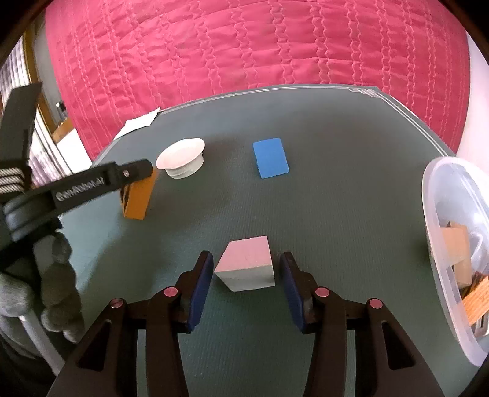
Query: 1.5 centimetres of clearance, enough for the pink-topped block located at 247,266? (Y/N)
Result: N
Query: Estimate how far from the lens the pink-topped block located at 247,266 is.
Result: It's 106 millimetres away.
